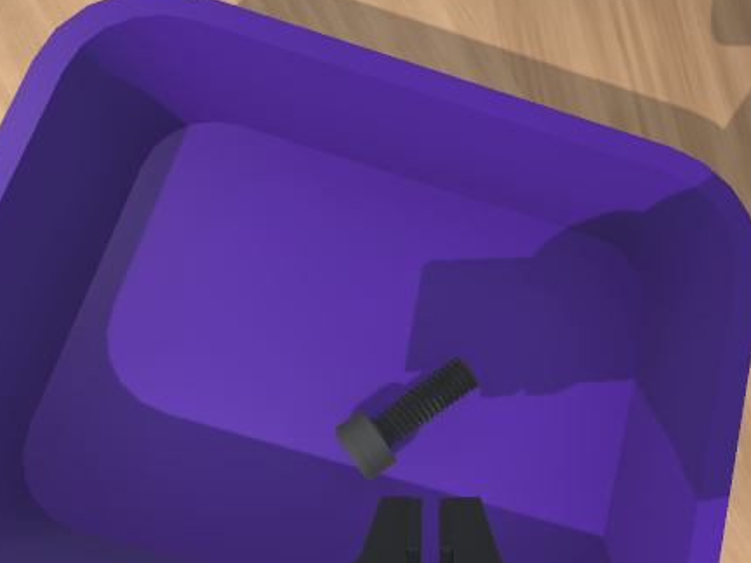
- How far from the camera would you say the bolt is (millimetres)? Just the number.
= 163
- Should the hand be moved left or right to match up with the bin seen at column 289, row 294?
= left
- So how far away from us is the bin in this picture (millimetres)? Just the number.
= 180
